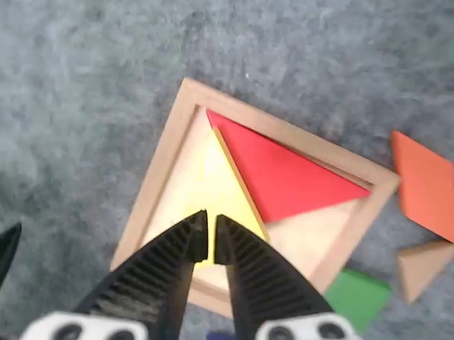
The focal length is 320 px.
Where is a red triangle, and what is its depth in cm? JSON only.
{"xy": [284, 173], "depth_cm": 17.0}
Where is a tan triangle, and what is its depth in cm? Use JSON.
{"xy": [424, 269], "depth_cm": 18.8}
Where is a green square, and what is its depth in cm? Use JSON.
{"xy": [358, 297], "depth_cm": 19.1}
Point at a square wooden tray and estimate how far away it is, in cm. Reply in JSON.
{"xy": [157, 170], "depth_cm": 17.8}
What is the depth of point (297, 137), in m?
0.165
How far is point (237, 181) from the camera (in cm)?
16.3
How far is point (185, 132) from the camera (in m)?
0.172
